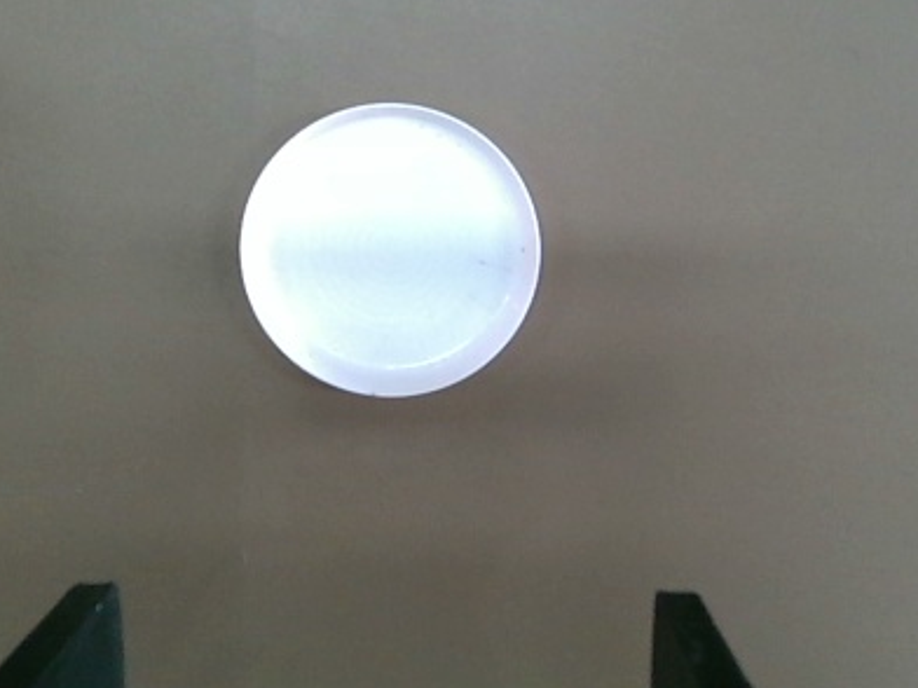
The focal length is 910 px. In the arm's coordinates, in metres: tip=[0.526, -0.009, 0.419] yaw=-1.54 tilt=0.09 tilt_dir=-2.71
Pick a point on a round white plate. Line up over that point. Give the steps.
Round white plate: pixel (389, 225)
Spot straight below the gripper: (408, 247)
Offset right in the picture: about -0.012 m
Offset up in the picture: about 0.014 m
Picture right, in the arm's axes = (cos(yaw), sin(yaw)) = (cos(-1.54), sin(-1.54)) = (0.031, -1.000)
Picture up, in the arm's axes = (-sin(yaw), cos(yaw)) = (1.000, 0.031)
Move = offset right * picture right + offset up * picture up = -0.012 * (0.031, -1.000) + 0.014 * (1.000, 0.031) = (0.014, 0.012) m
Target = tip + move = (0.526, -0.009) + (0.014, 0.012) = (0.540, 0.003) m
Distance to move = sqrt(0.014^2 + 0.012^2) = 0.018 m
Lined up already (within 0.02 m)? 0.018 < 0.02, so yes
